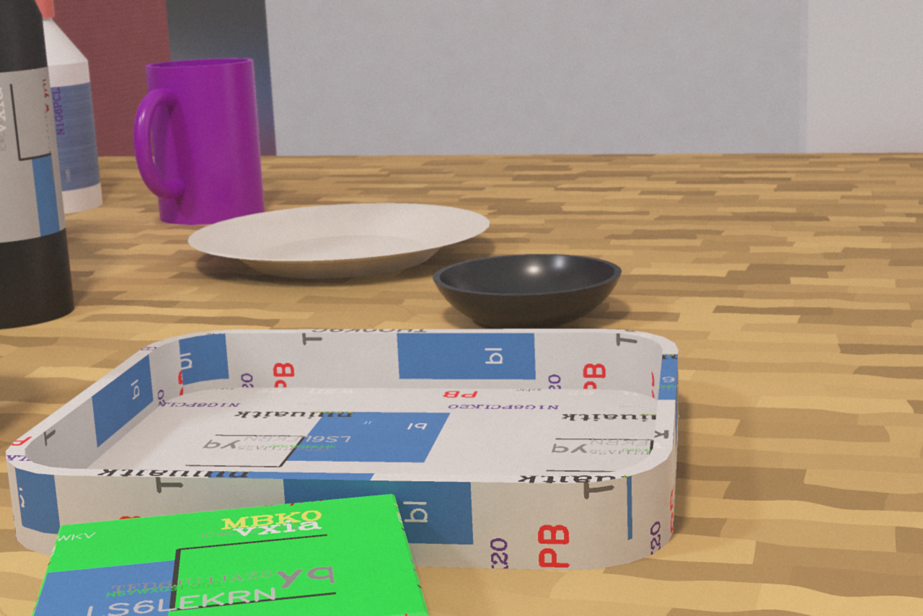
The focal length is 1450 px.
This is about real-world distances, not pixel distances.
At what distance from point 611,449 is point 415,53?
4.941 ft

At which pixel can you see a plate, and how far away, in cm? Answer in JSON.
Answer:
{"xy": [339, 238], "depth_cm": 81.8}

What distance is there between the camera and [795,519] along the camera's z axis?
1.330 ft

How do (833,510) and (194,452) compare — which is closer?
(833,510)

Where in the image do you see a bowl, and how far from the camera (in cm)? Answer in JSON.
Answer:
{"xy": [527, 280], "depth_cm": 66.4}

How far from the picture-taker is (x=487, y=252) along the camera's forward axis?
783 millimetres

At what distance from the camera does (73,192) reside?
3.176 feet

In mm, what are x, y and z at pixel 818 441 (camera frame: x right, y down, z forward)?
(115, 43, 467)

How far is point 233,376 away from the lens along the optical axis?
54.3cm

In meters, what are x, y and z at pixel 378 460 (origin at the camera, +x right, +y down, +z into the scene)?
(-0.026, 0.048, 0.459)

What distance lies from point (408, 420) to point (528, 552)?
125 millimetres

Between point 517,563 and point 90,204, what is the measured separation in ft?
2.196

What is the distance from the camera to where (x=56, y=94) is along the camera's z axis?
3.116 ft

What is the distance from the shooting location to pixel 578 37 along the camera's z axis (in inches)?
72.82

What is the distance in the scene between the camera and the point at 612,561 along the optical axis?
38.0 centimetres

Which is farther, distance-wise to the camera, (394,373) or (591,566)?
(394,373)

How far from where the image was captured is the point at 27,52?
64.7 cm

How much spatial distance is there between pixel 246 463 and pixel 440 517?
10.2cm

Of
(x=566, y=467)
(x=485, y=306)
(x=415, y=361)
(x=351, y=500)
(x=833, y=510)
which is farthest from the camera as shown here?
(x=485, y=306)
